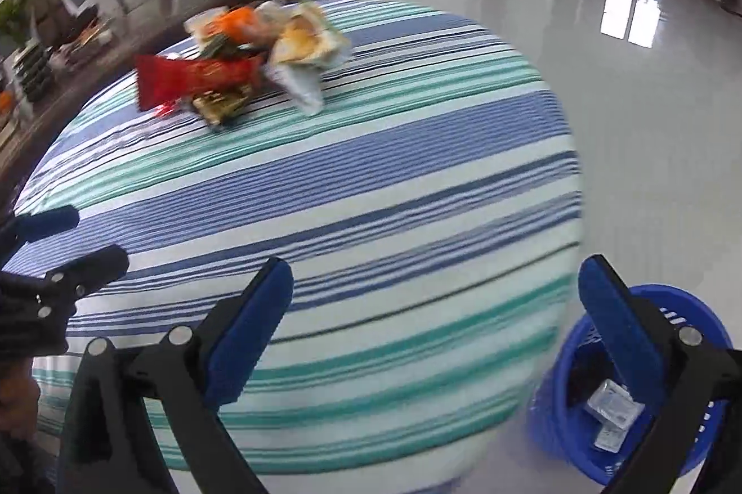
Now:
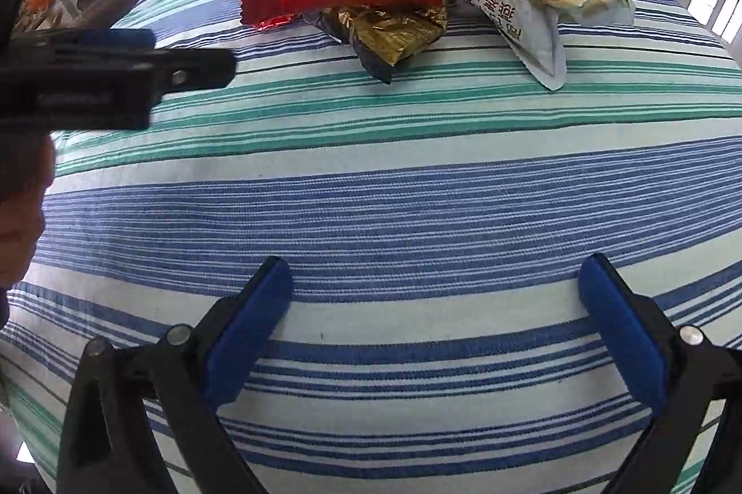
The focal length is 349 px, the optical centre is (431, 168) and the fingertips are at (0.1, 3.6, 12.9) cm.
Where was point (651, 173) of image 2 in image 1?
[367, 148]
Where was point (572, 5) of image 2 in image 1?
[313, 59]
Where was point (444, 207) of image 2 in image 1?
[236, 189]
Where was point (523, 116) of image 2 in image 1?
[290, 135]
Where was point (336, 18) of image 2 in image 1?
[193, 103]
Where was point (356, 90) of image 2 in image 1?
[205, 142]
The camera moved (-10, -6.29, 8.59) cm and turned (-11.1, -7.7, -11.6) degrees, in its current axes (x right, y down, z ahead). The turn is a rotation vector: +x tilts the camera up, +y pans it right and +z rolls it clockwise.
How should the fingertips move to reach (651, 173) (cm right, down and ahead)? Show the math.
In image 1: (367, 148)
Lens distortion: too large to triangulate
Estimated depth ≈ 13.2 cm
Right of the camera ≈ 9.7 cm
Down from the camera ≈ 0.2 cm
Offset = (right, down, depth) − fingertips = (9.7, 0.2, 13.2) − (0.1, 3.6, 12.9) = (9.6, -3.4, 0.3) cm
Between the fingers? no
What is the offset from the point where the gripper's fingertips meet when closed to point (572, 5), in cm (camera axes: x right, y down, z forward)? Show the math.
In image 1: (313, 59)
Lens distortion: too large to triangulate
Estimated depth ≈ 13.8 cm
Right of the camera ≈ 6.5 cm
Down from the camera ≈ -7.5 cm
Offset = (right, down, depth) − fingertips = (6.5, -7.5, 13.8) − (0.1, 3.6, 12.9) = (6.4, -11.1, 0.9) cm
Between the fingers? no
